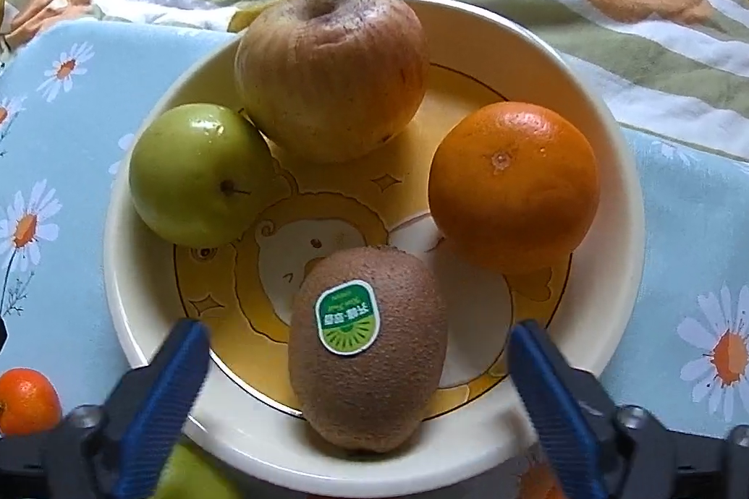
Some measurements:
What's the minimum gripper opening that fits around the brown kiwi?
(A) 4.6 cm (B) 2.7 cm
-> A
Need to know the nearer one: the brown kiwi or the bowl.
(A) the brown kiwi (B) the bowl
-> A
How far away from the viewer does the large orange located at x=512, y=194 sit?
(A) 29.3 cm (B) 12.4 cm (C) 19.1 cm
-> B
